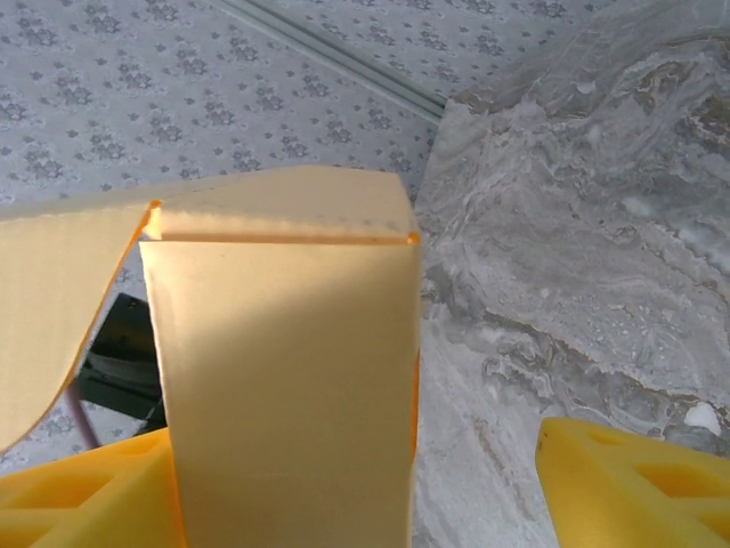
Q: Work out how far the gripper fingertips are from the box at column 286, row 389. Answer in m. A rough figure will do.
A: 0.03 m
